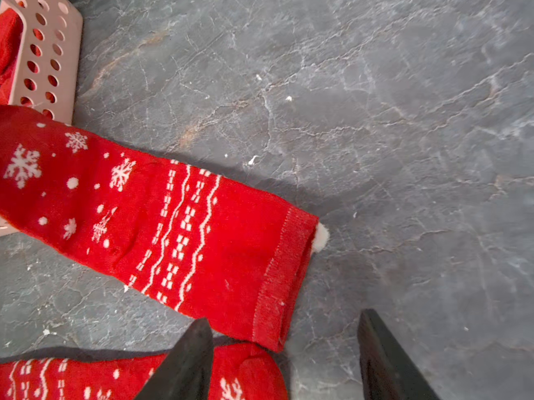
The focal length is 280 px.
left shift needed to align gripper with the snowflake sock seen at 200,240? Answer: yes
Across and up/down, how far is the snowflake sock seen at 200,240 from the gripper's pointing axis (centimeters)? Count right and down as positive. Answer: (-5, 2)
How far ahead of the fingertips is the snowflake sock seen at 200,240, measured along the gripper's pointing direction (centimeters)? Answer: 8
